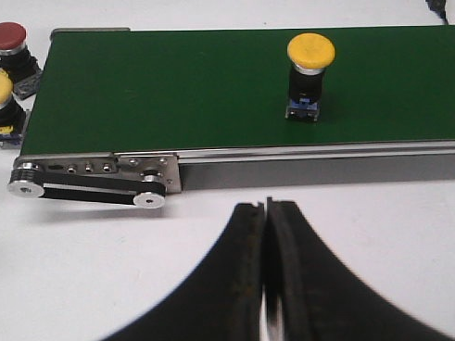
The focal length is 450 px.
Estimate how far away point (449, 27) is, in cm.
49.2
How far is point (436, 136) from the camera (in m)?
0.407
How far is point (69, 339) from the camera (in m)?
0.360
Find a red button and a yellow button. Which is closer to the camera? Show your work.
Red button: at (7, 34), depth ≈ 44.9 cm
Yellow button: at (310, 50), depth ≈ 35.1 cm
Depths: 35.1 < 44.9
Closer: yellow button
